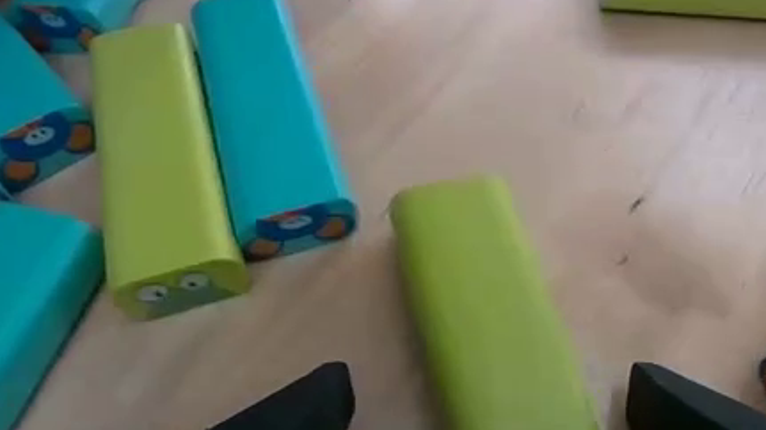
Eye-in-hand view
the lime-yellow block @ (175, 265)_width (inches) ... 0.9
the lime-yellow block @ (175, 265) range from camera (inches) ... 4.1
